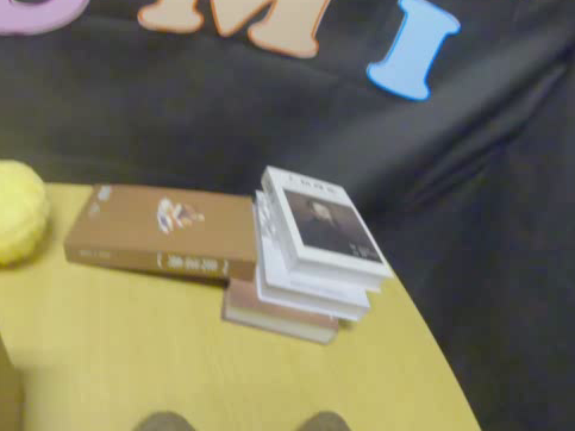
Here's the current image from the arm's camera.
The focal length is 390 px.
Estimate depth: the spot at pixel [410, 160]. Answer: The range from the camera to the spot at pixel [410, 160] is 96.4cm.
Depth reading at the spot at pixel [174, 73]? Answer: The distance from the camera to the spot at pixel [174, 73] is 72.3cm.
How far away does the spot at pixel [368, 74] sit from the point where this was shot? Answer: From the viewpoint of this photo, the spot at pixel [368, 74] is 81.3cm away.
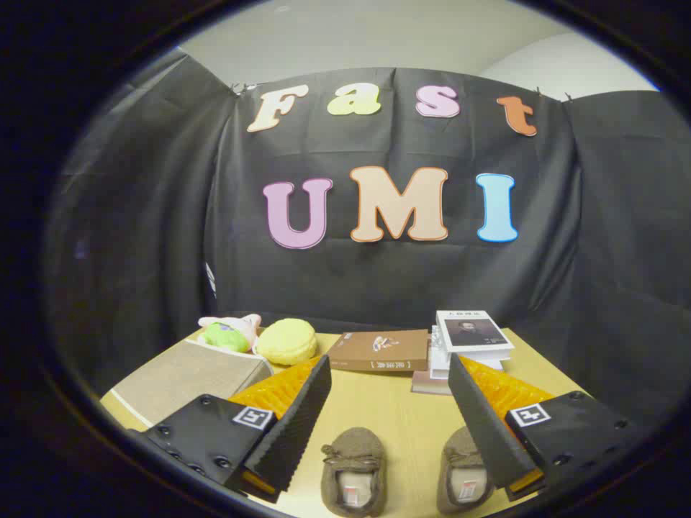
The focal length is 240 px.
Estimate depth: the spot at pixel [407, 303]. Answer: The range from the camera to the spot at pixel [407, 303] is 87.5cm.
Depth reading at the spot at pixel [568, 153]? Answer: The distance from the camera to the spot at pixel [568, 153] is 57.7cm.
How far away does the spot at pixel [286, 172] sit from the point where this was shot? Answer: From the viewpoint of this photo, the spot at pixel [286, 172] is 90.2cm away.
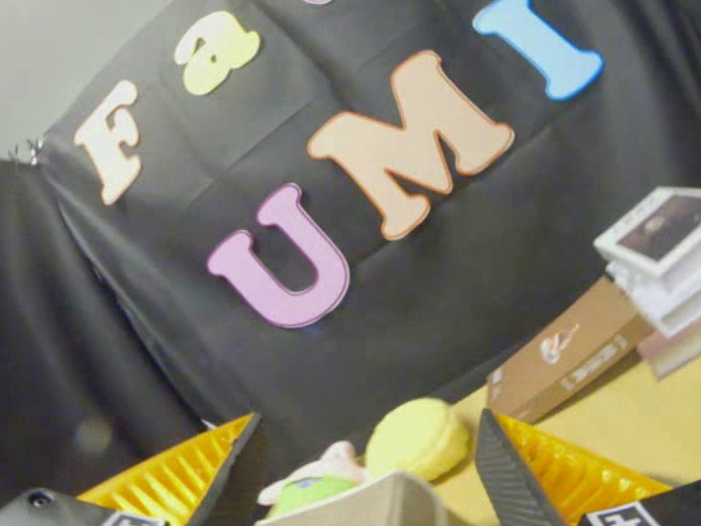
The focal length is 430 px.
Estimate depth: the spot at pixel [656, 338]. Answer: The range from the camera to the spot at pixel [656, 338] is 43.0cm.
Depth reading at the spot at pixel [11, 332]? Answer: The distance from the camera to the spot at pixel [11, 332] is 80.9cm.
How far away does the spot at pixel [674, 303] sit from the point where this was shot? Answer: From the viewpoint of this photo, the spot at pixel [674, 303] is 40.6cm away.
